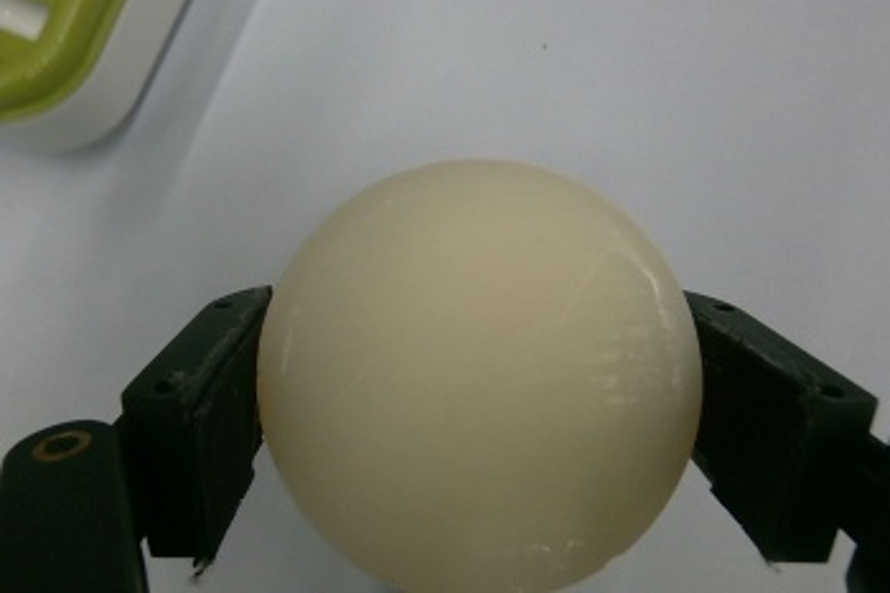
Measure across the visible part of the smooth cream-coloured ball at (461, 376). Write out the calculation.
Actual span ≈ 6.3 cm
Edge pixels: (260, 376), (700, 376)
Span in the image = 700 − 260 = 440 px
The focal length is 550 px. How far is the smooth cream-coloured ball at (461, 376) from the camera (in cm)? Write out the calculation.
Distance = focal length × actual span / span in the image = 550 × 6.3 / 440 = 7.9 cm
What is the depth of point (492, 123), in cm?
14.8
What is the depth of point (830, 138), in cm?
15.1
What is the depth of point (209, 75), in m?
0.146
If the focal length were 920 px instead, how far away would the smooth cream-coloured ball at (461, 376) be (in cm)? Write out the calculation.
Distance = focal length × actual span / span in the image = 920 × 6.3 / 440 = 13.2 cm
